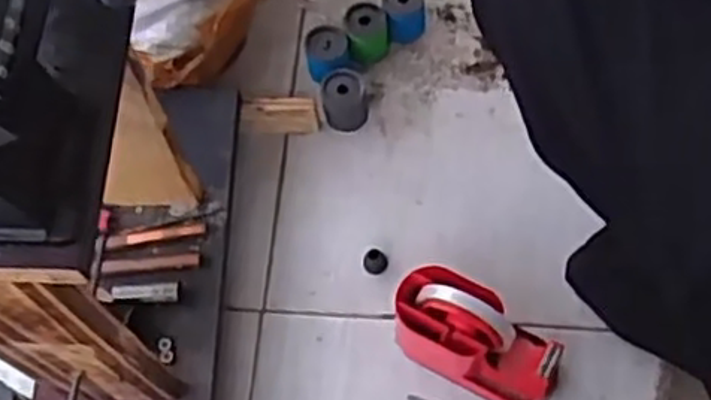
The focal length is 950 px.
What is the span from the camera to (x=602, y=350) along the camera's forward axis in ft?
2.78

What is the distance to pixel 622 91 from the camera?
59.1 centimetres

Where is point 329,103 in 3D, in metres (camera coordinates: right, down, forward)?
(-0.026, -0.095, 0.937)

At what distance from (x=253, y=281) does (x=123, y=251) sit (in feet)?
0.41

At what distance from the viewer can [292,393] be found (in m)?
0.86

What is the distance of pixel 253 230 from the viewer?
36.41 inches

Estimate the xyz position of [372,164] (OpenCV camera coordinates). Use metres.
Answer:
(0.017, -0.035, 0.947)

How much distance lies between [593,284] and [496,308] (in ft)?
0.45

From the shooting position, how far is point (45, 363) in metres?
0.69

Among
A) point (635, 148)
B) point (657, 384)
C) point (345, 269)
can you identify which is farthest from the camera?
point (345, 269)

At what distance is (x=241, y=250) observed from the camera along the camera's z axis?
91.5cm

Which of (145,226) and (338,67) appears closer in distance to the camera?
(145,226)

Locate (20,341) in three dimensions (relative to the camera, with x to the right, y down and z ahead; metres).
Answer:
(-0.221, 0.093, 0.636)

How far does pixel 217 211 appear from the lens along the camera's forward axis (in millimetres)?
872

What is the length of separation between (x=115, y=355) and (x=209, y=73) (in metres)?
0.35

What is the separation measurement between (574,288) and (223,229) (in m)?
0.33

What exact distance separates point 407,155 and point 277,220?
0.476 ft

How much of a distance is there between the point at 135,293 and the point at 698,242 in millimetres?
472

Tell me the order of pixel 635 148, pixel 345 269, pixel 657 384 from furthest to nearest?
pixel 345 269
pixel 657 384
pixel 635 148

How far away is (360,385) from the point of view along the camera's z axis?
33.82 inches

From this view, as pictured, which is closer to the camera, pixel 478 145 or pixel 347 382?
pixel 347 382

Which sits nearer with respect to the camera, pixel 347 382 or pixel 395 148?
pixel 347 382

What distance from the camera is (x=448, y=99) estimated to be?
0.98m
